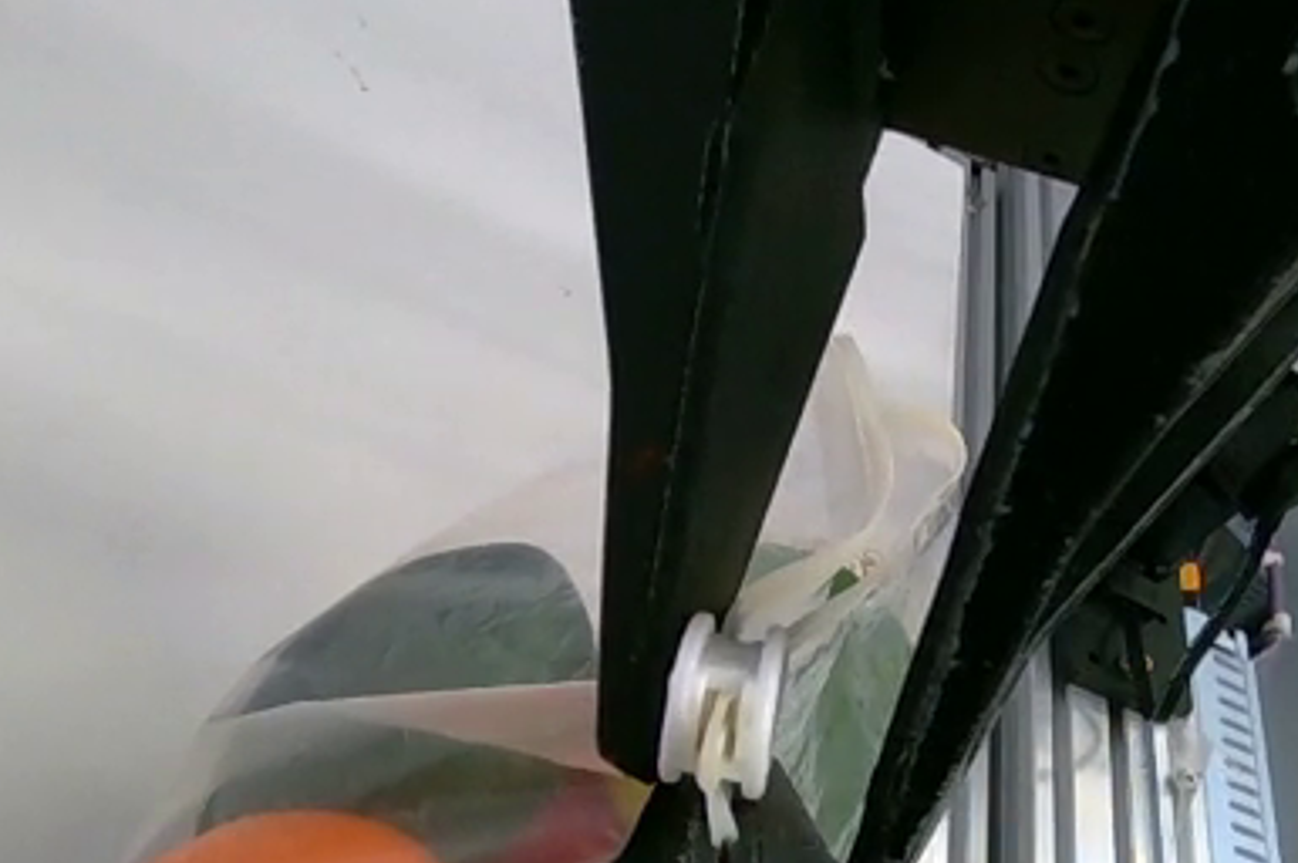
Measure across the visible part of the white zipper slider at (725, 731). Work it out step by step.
Real size ≈ 1.0 cm
Edges: (662, 722), (772, 738)
Size in the image = √((772 − 662)² + (738 − 722)²) = 111 px
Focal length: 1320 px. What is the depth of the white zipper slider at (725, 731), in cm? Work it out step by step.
Distance from the camera = focal length × real size ÷ size in the image = 1320 × 1.0 ÷ 111 = 11.9 cm
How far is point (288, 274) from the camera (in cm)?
47.1
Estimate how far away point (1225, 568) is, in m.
0.620
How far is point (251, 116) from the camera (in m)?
0.501
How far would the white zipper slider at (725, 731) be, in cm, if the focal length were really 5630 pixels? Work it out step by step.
Distance from the camera = focal length × real size ÷ size in the image = 5630 × 1.0 ÷ 111 = 50.7 cm
